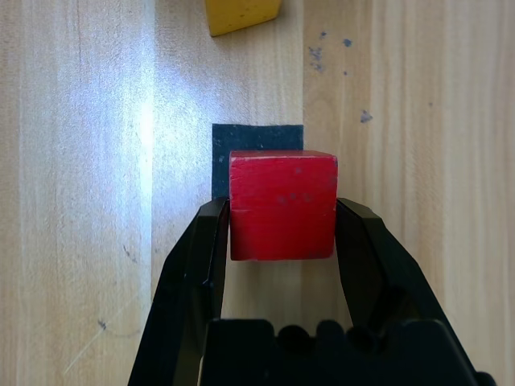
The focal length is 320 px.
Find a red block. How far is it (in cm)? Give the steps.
Location: (283, 209)
Edges: (230, 205), (335, 205)
Apparent span = 335 − 230 = 105 px
True span ≈ 3.8 cm
Depth = focal length × true span / apparent span = 320 × 3.8 / 105 = 11.6 cm
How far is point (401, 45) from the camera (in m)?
0.174
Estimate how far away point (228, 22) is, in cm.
15.9
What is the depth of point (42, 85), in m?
0.164
